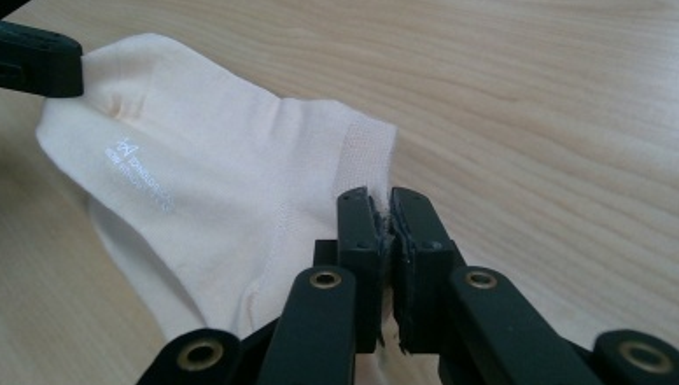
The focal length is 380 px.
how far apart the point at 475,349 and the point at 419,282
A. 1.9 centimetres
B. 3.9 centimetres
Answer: A
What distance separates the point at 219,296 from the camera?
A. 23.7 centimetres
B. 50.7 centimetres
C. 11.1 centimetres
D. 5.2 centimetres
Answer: C
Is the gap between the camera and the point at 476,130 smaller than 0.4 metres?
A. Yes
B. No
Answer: A
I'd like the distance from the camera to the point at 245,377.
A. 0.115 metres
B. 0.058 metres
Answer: B
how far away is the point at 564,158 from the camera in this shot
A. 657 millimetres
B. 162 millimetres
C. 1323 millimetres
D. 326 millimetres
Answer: B
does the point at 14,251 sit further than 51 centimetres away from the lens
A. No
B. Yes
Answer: A
